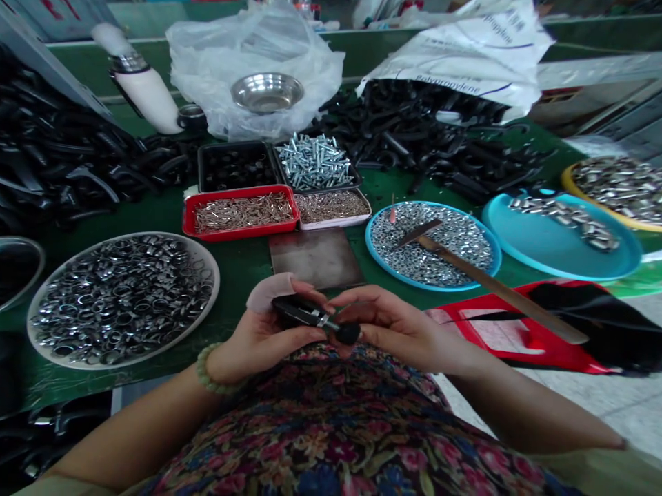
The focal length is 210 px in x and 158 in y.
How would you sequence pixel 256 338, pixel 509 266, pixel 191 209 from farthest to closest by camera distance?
pixel 509 266 > pixel 191 209 > pixel 256 338

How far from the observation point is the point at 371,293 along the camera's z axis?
0.626 feet

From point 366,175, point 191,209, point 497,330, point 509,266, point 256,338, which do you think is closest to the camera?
point 256,338

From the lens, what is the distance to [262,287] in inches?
6.95

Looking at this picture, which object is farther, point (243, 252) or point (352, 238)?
point (352, 238)

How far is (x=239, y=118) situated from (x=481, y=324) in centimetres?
162.5

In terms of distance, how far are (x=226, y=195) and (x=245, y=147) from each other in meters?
0.24

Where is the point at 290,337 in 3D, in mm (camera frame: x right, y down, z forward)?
(-36, 100, 178)

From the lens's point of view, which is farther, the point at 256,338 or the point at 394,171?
the point at 394,171

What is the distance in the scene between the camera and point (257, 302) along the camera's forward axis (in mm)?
178

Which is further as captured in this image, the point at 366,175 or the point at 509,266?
the point at 366,175

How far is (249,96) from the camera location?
535 mm

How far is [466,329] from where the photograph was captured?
1.04 m

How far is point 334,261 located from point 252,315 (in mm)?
227

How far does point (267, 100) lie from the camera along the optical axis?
1.825ft

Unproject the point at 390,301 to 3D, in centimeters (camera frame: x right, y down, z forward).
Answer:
(4.8, 6.0, 19.0)

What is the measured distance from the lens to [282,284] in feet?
0.58

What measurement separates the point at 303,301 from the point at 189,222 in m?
0.30

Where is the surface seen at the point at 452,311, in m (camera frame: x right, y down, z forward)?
(0.551, 0.387, 1.082)

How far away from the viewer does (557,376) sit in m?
1.22

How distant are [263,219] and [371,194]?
265mm

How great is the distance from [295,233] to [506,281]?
1.373 ft

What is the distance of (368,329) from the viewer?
19.3cm
